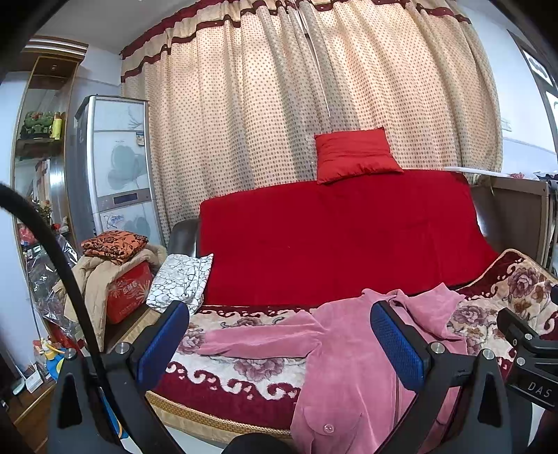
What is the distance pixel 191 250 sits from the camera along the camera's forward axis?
117.9 centimetres

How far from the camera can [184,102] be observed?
110.3 centimetres

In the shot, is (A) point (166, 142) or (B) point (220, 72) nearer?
(B) point (220, 72)

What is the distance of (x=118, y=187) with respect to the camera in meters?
1.00

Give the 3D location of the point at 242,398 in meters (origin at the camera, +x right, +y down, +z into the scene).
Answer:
(-0.081, 0.360, 0.385)

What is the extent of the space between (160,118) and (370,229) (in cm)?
148.0

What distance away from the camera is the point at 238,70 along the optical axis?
101.3 cm

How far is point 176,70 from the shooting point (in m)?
1.04

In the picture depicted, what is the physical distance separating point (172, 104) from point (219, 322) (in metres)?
1.38

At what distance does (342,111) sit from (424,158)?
54.4 centimetres

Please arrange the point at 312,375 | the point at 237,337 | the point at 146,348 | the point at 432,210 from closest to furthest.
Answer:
the point at 146,348 < the point at 312,375 < the point at 237,337 < the point at 432,210

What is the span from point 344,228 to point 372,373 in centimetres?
60.1

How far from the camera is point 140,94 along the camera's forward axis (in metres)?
1.13

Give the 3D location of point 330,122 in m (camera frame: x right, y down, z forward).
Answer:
(0.303, -0.680, 1.082)

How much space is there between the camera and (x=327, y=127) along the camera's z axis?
108.9cm

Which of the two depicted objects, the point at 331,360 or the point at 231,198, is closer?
the point at 331,360

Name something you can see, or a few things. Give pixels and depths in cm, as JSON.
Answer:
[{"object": "red box", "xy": [129, 294], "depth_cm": 71.1}]

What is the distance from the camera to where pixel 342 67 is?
92.8cm
